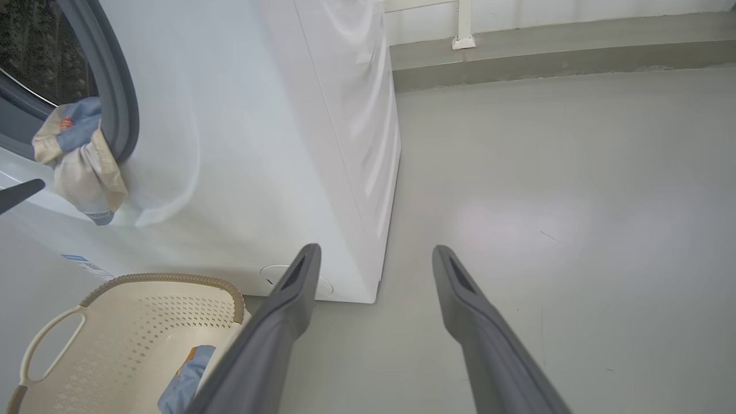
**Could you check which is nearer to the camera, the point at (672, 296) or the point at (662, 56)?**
The point at (672, 296)

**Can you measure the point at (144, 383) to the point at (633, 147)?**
97.4 centimetres

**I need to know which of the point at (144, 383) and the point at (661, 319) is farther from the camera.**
The point at (144, 383)

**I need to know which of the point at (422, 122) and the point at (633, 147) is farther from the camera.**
The point at (422, 122)

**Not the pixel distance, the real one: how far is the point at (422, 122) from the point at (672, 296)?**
59.9 centimetres

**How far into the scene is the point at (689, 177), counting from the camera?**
48.2 centimetres

